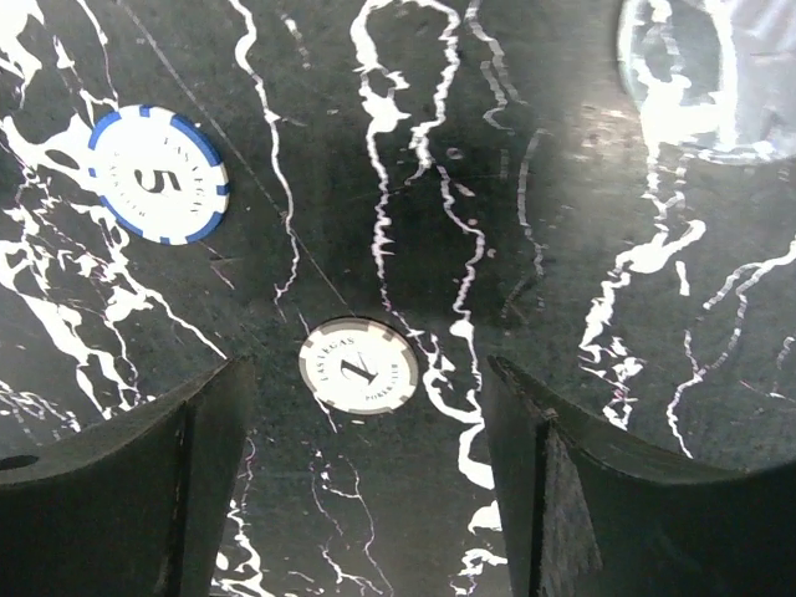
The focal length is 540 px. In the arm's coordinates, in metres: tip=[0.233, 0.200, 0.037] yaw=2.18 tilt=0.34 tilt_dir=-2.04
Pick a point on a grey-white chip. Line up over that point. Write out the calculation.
Grey-white chip: pixel (358, 363)
Going straight down, the gripper lands at: (378, 322)
Gap right in the picture ≈ -0.007 m
Gap up in the picture ≈ -0.017 m
Picture right, in the arm's axes = (cos(yaw), sin(yaw)) = (cos(2.18), sin(2.18)) = (-0.572, 0.820)
Picture up, in the arm's axes = (-sin(yaw), cos(yaw)) = (-0.820, -0.572)
Move = gap right × picture right + gap up × picture up = -0.007 × (-0.572, 0.820) + (-0.017) × (-0.820, -0.572) = (0.018, 0.004) m
Target = tip + move = (0.233, 0.200) + (0.018, 0.004) = (0.251, 0.204) m
Length of the move = √(0.018² + 0.004²) = 0.018 m
Lined up already (within 0.02 m)? 0.018 < 0.02, so yes
